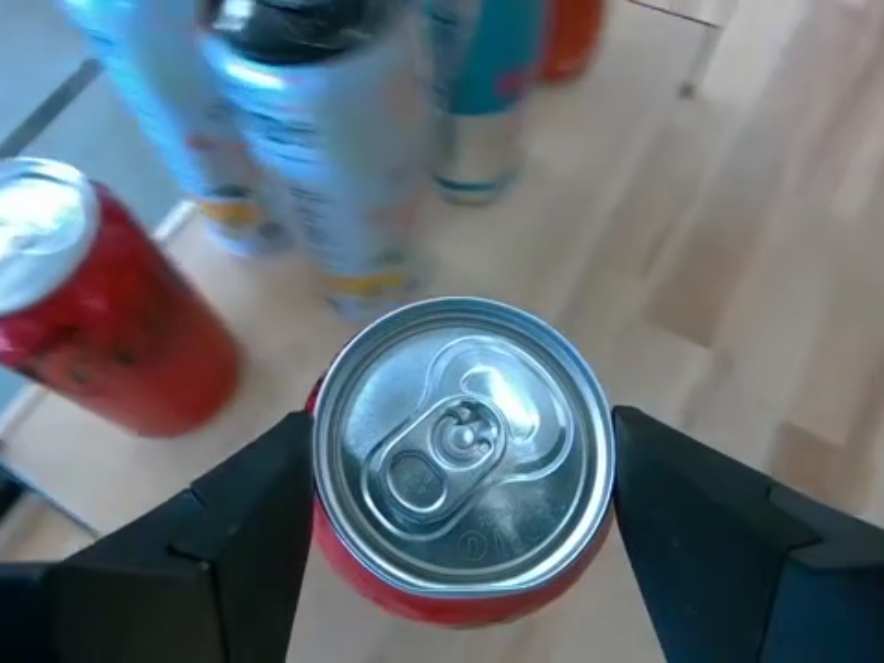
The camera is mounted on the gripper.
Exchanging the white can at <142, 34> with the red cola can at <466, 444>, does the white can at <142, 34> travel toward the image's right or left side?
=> Right.
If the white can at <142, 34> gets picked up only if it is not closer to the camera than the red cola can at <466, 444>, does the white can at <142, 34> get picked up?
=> Yes.
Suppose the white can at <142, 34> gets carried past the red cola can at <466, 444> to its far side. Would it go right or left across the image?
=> Right.
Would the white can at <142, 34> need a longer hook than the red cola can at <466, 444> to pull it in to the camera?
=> Yes.
